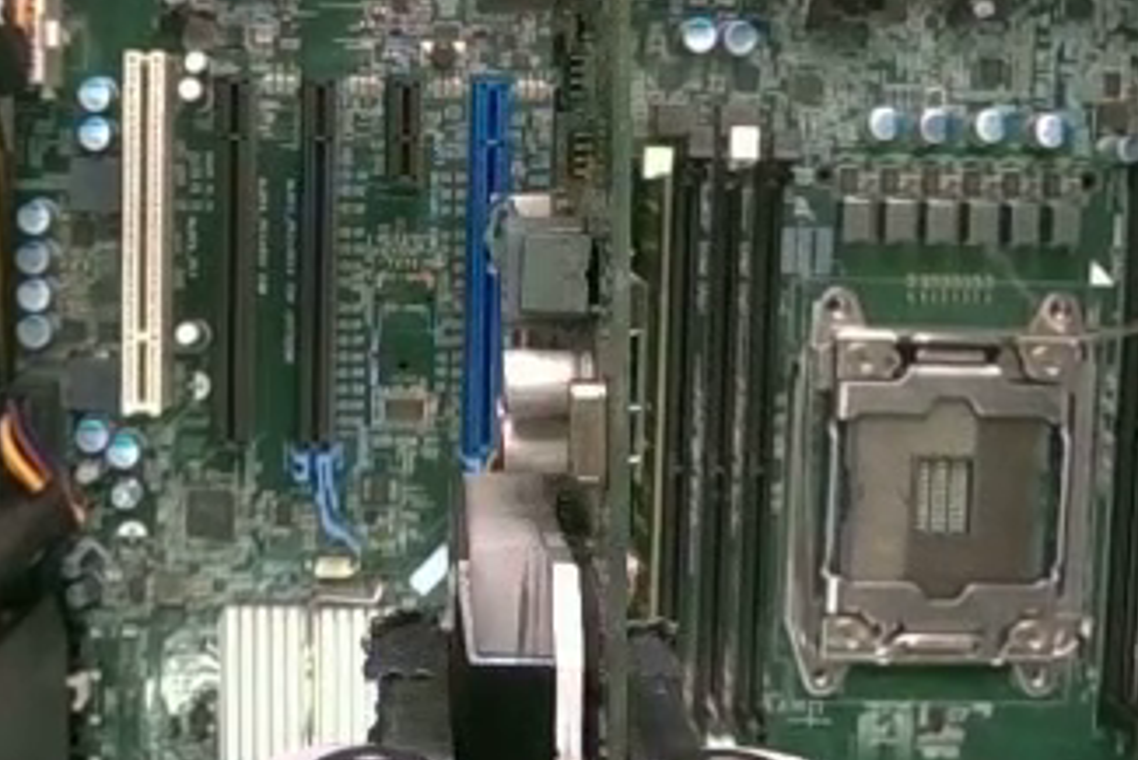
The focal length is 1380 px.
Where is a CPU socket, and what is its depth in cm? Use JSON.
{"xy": [940, 481], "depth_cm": 34.3}
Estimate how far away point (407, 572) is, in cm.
34.3
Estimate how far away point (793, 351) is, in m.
0.341
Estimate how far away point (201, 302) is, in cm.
33.6
